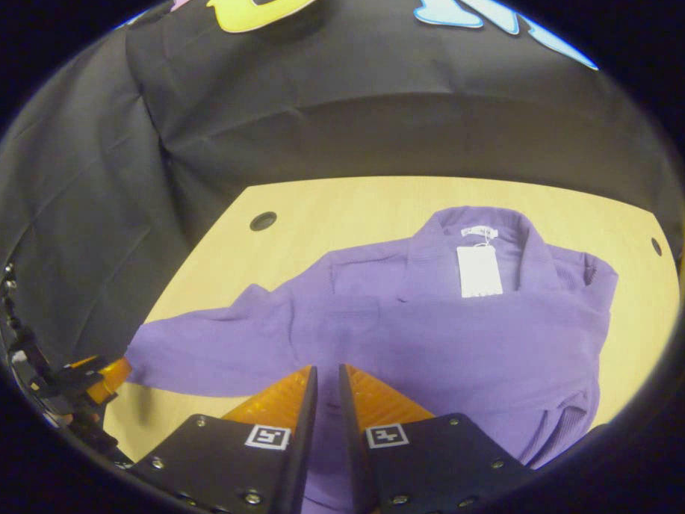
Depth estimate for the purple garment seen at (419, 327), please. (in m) Roughly 0.220 m
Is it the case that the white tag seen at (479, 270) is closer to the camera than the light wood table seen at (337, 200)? Yes
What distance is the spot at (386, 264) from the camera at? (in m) Roughly 0.294 m
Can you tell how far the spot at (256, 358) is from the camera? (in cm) Roughly 22.9 cm
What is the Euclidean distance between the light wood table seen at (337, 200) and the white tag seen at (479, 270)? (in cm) Roughly 28.8 cm
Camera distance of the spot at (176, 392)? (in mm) Roughly 201 mm
